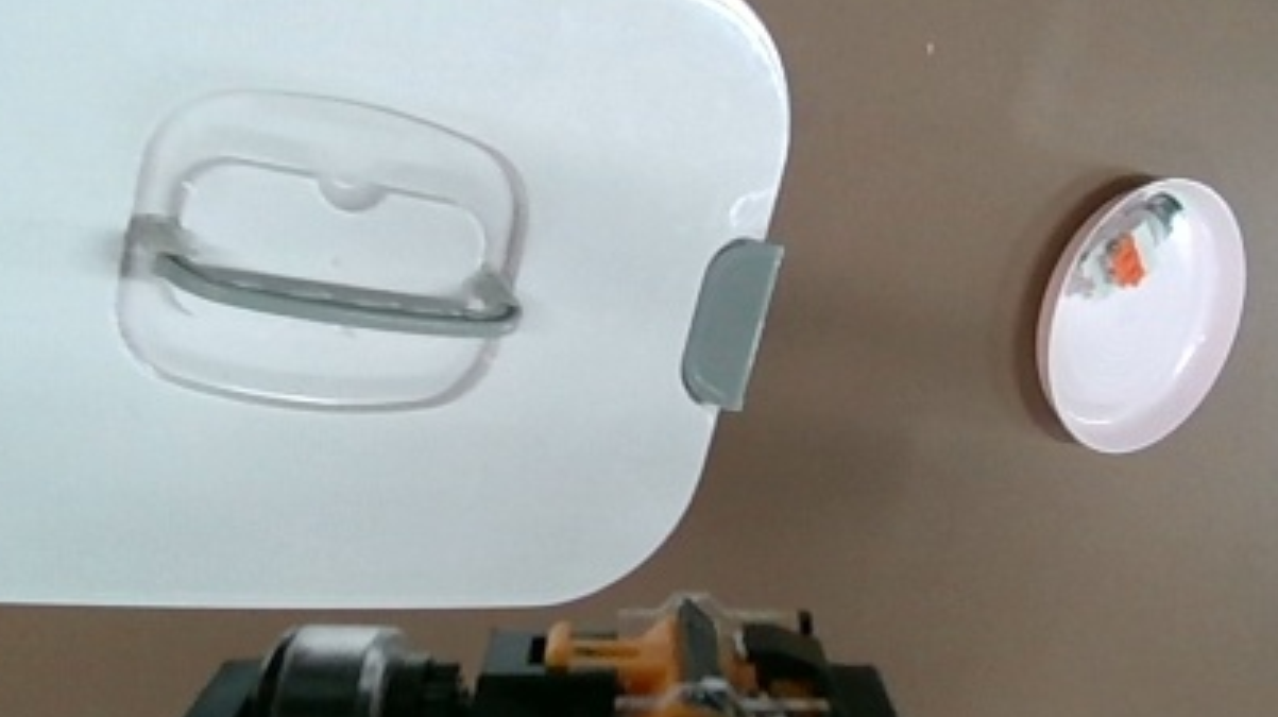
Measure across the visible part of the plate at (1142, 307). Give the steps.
Physical size ≈ 17.9 cm
Opposite edges: (1080, 436), (1205, 186)
Size in the image = √((1205 - 1080)² + (436 - 186)²) = 280 px
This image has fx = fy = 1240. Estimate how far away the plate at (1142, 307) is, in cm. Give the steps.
Distance = focal length × physical size / size in the image = 1240 × 17.9 / 280 = 79.3 cm
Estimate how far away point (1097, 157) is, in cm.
75.6
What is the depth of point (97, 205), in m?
0.345
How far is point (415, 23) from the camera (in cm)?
37.6
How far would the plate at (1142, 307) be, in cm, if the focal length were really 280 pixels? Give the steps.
Distance = focal length × physical size / size in the image = 280 × 17.9 / 280 = 17.9 cm
